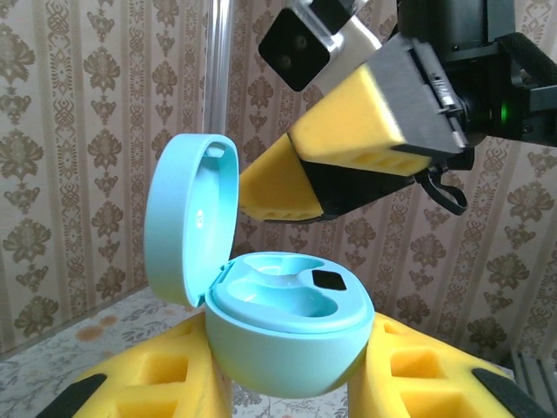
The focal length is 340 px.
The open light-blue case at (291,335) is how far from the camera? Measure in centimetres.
6.3 centimetres from the camera.

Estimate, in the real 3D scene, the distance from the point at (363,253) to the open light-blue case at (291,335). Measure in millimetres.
~712 millimetres

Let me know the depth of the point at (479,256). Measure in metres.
I'd say 0.642 metres.

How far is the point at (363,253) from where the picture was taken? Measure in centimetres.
It's about 74.8 centimetres away.

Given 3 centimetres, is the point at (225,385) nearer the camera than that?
Nope

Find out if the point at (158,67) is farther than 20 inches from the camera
Yep

